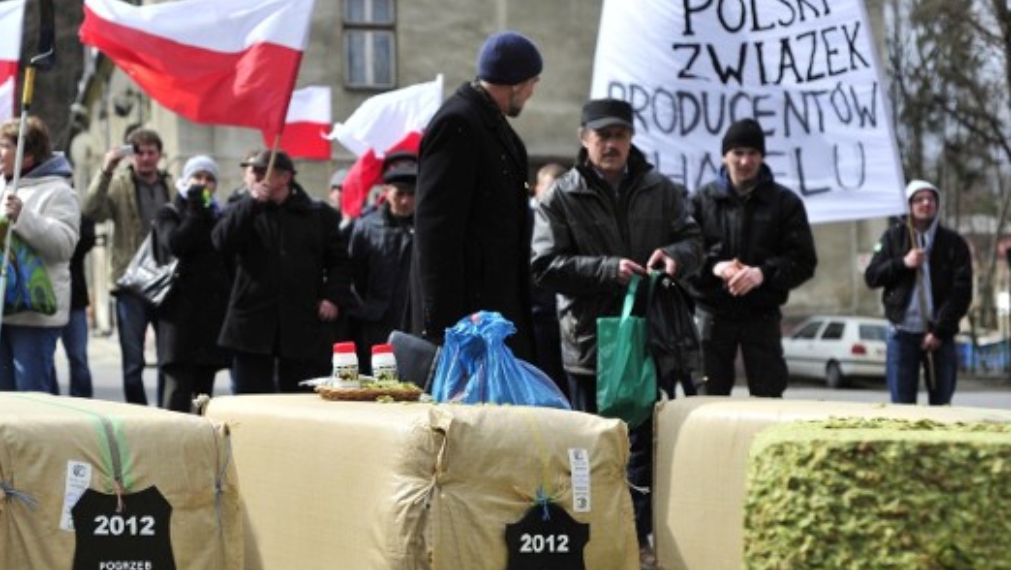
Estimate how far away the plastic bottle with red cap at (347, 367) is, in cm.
641.2
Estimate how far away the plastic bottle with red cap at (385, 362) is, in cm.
642.6
